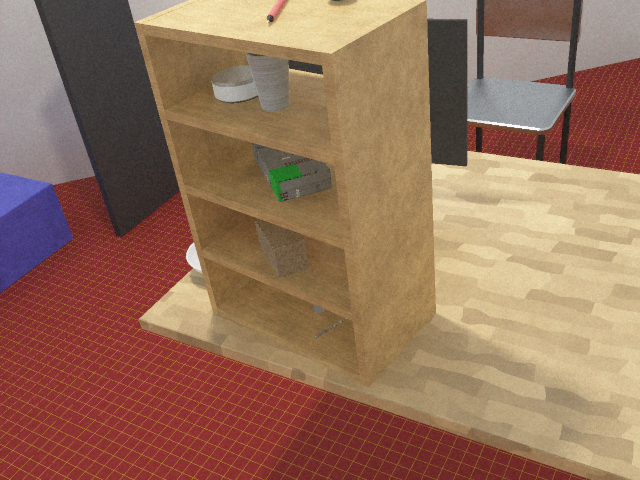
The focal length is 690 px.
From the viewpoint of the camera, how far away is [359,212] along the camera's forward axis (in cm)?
101.2

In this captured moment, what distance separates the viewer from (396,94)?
3.285 ft

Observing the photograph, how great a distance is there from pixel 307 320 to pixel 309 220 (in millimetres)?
308

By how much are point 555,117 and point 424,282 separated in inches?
63.56

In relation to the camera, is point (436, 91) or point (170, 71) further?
point (436, 91)

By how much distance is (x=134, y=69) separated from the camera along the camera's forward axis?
300.4 cm

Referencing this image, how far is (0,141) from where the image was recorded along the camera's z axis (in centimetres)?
346.2

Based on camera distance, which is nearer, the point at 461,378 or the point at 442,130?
the point at 461,378

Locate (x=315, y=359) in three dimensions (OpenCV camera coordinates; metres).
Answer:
(-0.008, 0.219, 1.259)

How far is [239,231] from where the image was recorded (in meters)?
1.35

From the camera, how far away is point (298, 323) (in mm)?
1327

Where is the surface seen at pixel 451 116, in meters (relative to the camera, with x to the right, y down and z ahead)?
(0.290, -0.273, 1.518)

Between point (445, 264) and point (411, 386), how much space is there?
35.1 centimetres

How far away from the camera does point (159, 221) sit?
3.21 meters

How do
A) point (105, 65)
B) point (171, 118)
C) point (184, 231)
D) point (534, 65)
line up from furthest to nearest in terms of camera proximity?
point (534, 65) → point (184, 231) → point (105, 65) → point (171, 118)

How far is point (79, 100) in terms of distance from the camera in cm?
277.6

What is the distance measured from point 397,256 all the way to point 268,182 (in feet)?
0.85

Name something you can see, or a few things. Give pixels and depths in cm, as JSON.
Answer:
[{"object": "cup", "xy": [270, 81], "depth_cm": 105.6}]
